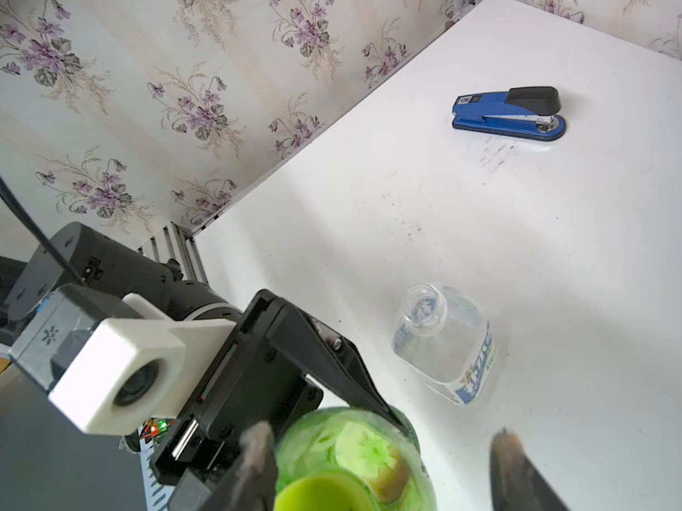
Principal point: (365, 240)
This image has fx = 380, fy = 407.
Q1. Could you estimate the x, y, z coordinates of the blue stapler relative to the camera? I'd like them in m, and the axes are x right, y down, z forward.
A1. 0.191, -0.155, 0.501

